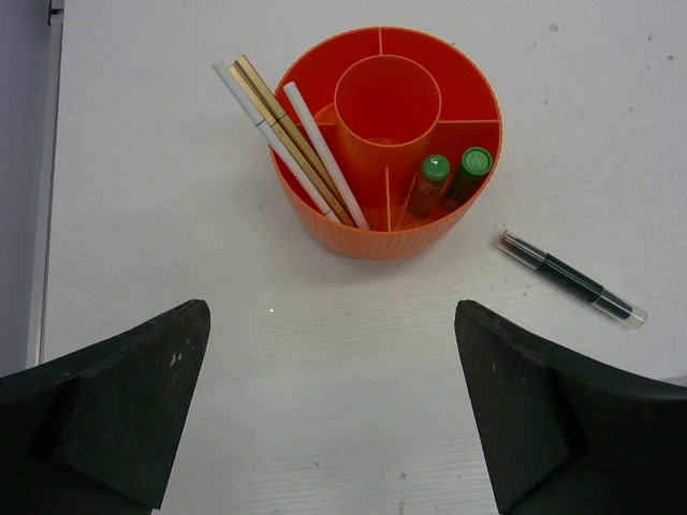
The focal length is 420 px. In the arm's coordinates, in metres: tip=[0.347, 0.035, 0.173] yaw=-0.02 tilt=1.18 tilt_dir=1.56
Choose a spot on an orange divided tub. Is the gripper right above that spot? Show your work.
Orange divided tub: at (394, 97)
Going straight down, the gripper lands at: (342, 353)
Error right in the picture ≈ 0.036 m
Error up in the picture ≈ 0.153 m
Picture right, in the arm's axes = (cos(yaw), sin(yaw)) = (cos(-0.02), sin(-0.02)) = (1.000, -0.020)
Picture up, in the arm's axes = (-sin(yaw), cos(yaw)) = (0.020, 1.000)
Move = error right * picture right + error up * picture up = 0.036 * (1.000, -0.020) + 0.153 * (0.020, 1.000) = (0.039, 0.152) m
New position = tip + move = (0.347, 0.035) + (0.039, 0.152) = (0.386, 0.187) m
Length of the move = sqrt(0.039^2 + 0.152^2) = 0.157 m
Lined up (within 0.02 m)? 0.157 >= 0.02, so no
